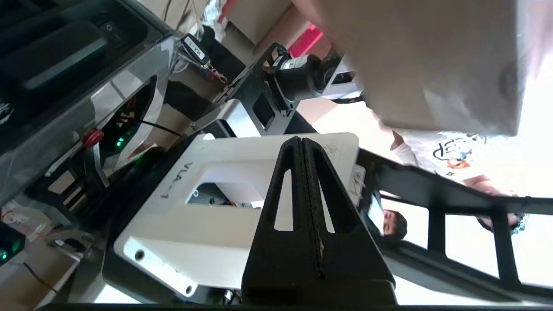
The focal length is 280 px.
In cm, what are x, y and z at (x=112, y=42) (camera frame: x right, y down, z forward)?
(-17.2, -12.2, 29.0)

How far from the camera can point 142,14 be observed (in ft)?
1.005

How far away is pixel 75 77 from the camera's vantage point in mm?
255

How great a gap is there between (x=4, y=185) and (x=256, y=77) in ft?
1.154

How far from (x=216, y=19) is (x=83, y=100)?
106.6 centimetres

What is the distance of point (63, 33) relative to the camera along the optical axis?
25.2 centimetres

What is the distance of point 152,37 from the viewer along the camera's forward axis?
308 millimetres

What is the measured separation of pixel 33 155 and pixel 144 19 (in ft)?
0.583

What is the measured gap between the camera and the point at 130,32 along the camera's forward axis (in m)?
0.301

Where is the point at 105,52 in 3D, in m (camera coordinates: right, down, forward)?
(-0.171, -0.106, 0.277)

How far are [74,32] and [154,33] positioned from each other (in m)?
0.076

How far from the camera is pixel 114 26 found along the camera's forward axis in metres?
0.298

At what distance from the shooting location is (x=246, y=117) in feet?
1.488

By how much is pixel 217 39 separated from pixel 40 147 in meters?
1.120

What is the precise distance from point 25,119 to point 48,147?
33 millimetres

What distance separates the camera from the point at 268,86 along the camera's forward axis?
500mm

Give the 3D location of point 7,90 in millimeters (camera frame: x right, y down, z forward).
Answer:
(-212, -53, 218)

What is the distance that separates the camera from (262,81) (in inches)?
19.28
